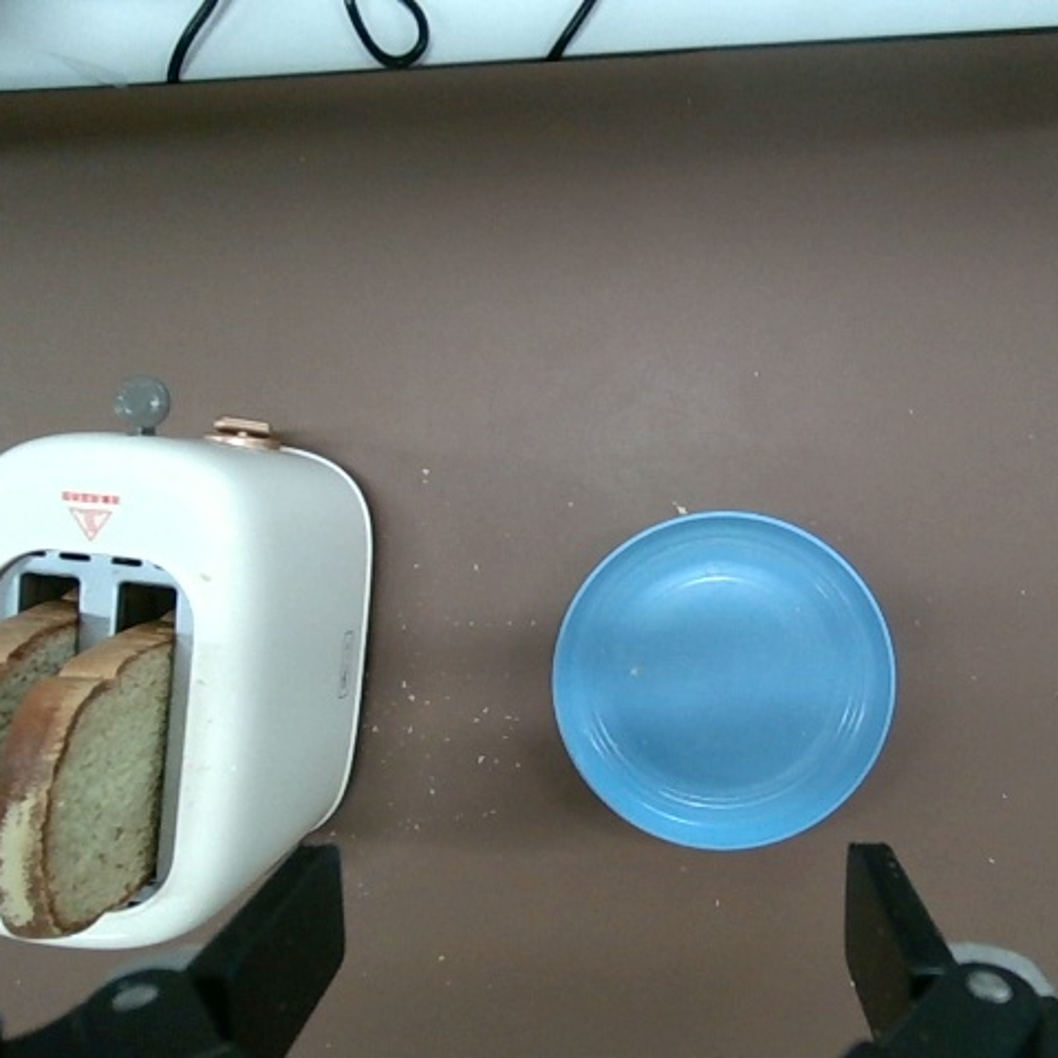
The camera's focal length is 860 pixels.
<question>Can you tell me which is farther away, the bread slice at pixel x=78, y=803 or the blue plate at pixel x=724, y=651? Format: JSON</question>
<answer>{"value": "blue plate"}</answer>
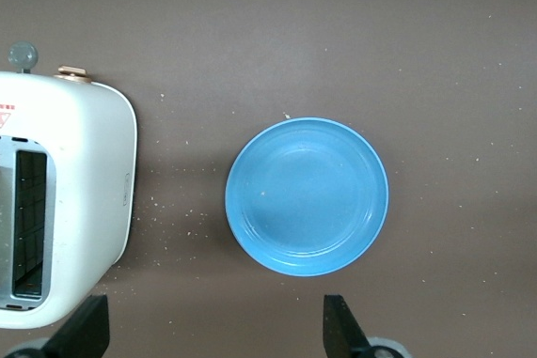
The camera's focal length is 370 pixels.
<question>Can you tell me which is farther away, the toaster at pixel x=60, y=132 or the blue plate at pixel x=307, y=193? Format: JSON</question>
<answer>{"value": "blue plate"}</answer>
